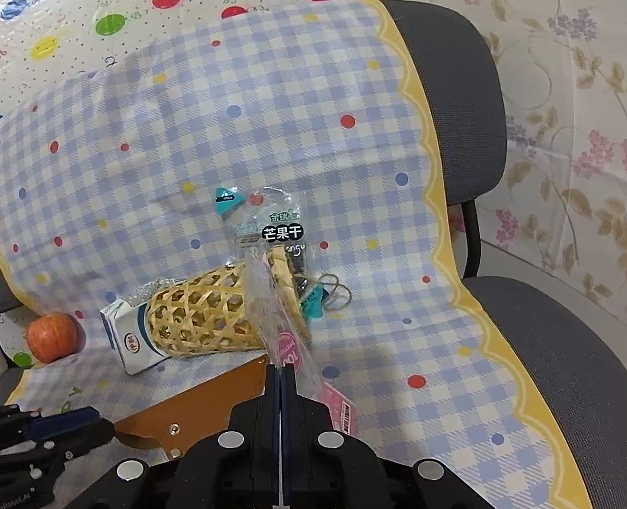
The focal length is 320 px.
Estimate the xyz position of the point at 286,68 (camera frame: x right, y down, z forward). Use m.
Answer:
(-0.023, -0.202, 0.305)

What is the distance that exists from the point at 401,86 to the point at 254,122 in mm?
164

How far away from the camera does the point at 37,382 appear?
272mm

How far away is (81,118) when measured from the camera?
269mm

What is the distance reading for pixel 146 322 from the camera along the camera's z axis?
27.8 cm

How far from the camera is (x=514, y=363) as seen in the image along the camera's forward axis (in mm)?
226

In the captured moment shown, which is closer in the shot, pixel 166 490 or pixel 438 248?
pixel 166 490

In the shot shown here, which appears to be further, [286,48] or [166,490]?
[286,48]

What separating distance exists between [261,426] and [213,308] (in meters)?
0.17

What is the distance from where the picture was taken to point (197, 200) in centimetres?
32.8

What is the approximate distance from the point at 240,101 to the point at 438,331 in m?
0.30

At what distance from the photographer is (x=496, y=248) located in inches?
19.75

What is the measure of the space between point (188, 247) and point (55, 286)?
7.82 inches

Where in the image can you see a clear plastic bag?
[269,305]

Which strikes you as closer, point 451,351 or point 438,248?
point 451,351

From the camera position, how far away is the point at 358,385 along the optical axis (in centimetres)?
24.1

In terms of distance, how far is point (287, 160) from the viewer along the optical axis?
324 mm

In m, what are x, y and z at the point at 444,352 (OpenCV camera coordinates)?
(0.118, 0.082, 0.260)
